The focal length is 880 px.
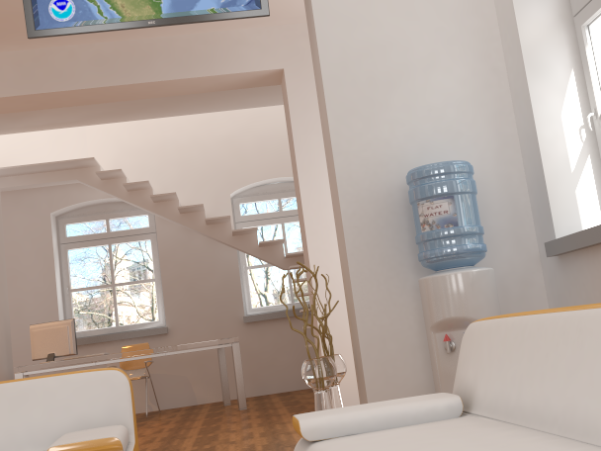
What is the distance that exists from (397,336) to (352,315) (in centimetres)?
30

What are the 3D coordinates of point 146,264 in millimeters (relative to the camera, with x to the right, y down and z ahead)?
(-2320, 584, 13374)

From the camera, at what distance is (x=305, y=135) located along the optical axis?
7.60 m

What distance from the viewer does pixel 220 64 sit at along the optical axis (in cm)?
763

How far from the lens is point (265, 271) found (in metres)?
13.5

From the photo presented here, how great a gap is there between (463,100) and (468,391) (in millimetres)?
2630

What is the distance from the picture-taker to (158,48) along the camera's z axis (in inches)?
300

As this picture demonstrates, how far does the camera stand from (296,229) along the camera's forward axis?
13594 millimetres

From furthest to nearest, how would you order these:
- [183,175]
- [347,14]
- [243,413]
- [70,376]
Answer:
[183,175], [243,413], [347,14], [70,376]

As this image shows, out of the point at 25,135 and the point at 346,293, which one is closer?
the point at 346,293

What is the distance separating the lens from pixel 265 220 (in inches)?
464

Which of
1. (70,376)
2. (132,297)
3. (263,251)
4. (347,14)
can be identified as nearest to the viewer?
(70,376)

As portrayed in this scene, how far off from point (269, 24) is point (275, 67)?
1.28 feet

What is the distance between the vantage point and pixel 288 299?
13.5 meters

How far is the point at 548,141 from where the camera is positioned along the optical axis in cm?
486

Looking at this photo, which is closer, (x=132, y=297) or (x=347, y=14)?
(x=347, y=14)

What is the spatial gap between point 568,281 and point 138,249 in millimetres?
9527

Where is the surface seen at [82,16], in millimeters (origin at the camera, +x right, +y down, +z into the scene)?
(-1250, -1199, 5006)

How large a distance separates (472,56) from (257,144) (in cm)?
657

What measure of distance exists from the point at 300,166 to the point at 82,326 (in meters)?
6.80

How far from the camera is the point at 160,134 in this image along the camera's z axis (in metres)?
11.5

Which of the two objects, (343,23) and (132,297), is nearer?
(343,23)

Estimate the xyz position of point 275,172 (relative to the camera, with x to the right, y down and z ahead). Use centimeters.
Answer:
(-33, -70, 1155)
